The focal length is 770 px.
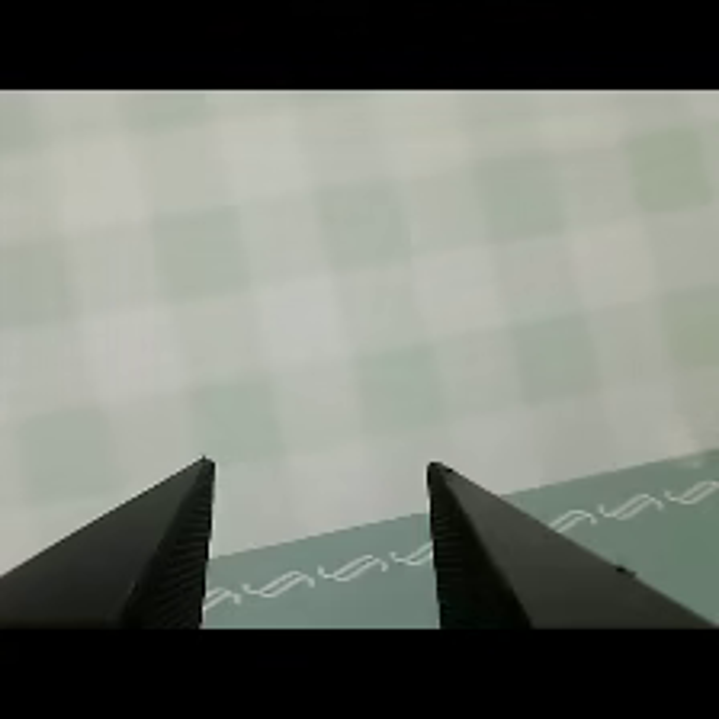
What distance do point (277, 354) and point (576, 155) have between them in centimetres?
17.7

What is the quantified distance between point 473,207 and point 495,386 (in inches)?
3.46

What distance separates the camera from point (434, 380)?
369 millimetres

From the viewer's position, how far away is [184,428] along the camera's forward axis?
1.168 ft

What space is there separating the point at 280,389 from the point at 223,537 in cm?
7.3

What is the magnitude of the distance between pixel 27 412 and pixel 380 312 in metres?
0.168

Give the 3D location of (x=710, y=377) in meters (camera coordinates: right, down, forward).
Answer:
(0.187, 0.003, 0.384)

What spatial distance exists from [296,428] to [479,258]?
12.0 cm

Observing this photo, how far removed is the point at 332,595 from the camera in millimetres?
360

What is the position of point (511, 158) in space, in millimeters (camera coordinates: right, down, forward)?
(86, -104, 376)

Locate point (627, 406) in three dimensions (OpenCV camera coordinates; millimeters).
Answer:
(144, 17, 379)

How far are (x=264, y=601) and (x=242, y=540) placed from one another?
0.099 feet

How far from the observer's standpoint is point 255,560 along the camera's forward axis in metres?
0.357

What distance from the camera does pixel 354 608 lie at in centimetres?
36.1

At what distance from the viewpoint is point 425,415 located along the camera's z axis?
1.208ft

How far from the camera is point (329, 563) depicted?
0.361 metres

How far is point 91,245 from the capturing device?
0.353 m

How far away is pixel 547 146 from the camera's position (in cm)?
37.8
